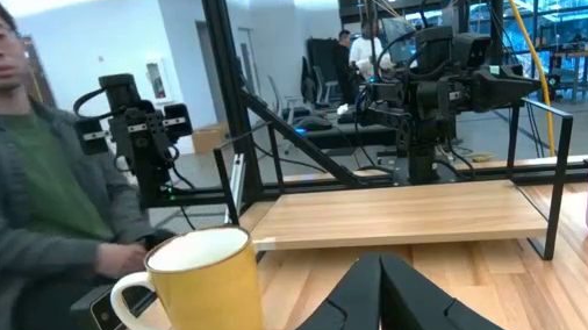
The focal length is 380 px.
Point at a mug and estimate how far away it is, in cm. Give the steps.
Position in the image: (201, 275)
Edge pixels: (112, 299), (259, 284)
Size in pixels = √((259 - 112)² + (299 - 284)²) = 148 px
Actual size ≈ 13.3 cm
Depth = focal length × actual size / size in pixels = 380 × 13.3 / 148 = 34.1 cm
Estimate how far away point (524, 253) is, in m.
0.495
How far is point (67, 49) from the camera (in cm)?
464.5
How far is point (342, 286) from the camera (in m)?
0.081
